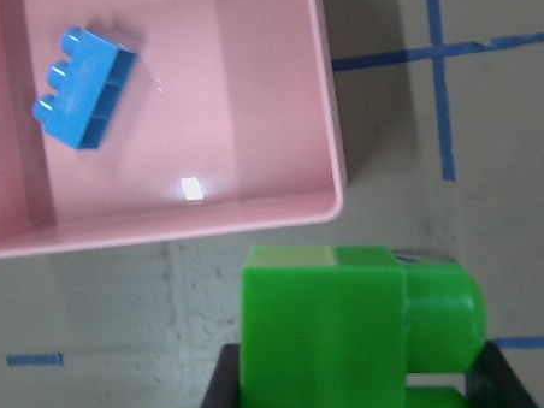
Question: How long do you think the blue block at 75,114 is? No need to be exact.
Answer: Roughly 9 centimetres at its longest.

